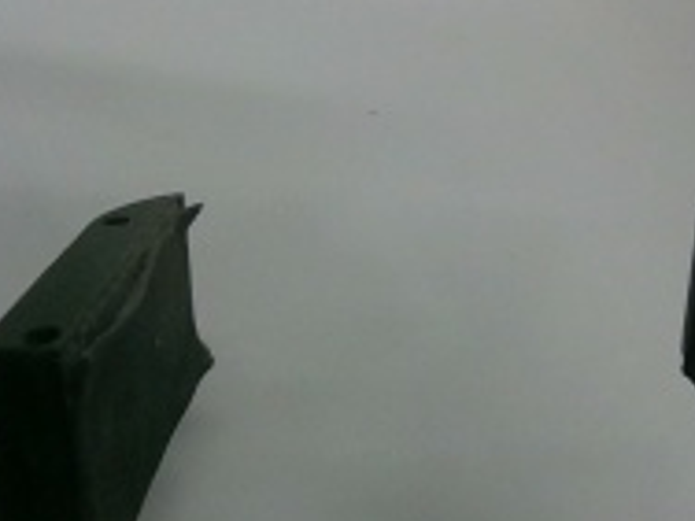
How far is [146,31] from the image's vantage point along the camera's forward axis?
14.3 centimetres

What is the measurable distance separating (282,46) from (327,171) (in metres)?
0.029

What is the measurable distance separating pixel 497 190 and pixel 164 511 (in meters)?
0.088

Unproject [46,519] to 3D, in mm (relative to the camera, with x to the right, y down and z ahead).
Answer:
(-25, 21, 69)

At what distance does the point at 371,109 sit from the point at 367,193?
0.021 m

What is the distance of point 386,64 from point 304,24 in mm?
19

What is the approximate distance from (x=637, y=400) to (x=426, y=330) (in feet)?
0.144

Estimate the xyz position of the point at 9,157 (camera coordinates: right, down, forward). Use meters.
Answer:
(-0.050, -0.016, 0.121)

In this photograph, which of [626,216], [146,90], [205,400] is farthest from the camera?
[626,216]

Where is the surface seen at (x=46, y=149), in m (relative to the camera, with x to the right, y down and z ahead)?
(-0.046, -0.017, 0.124)

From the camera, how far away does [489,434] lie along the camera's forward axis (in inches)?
5.19

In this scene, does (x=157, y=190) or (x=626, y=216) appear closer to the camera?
(x=157, y=190)

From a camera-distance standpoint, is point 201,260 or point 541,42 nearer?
point 201,260

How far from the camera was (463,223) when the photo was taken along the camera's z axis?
152mm

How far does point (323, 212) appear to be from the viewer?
0.458 feet

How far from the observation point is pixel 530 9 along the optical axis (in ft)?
0.644

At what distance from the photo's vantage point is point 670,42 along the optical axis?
21.7 centimetres

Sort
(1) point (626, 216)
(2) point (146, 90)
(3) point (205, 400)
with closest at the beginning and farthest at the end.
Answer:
(3) point (205, 400) → (2) point (146, 90) → (1) point (626, 216)

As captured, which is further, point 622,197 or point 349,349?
point 622,197

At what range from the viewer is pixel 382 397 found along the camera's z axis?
12.8cm

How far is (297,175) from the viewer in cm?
14.1

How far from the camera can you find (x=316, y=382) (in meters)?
0.124

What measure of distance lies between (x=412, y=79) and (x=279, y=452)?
0.084 metres
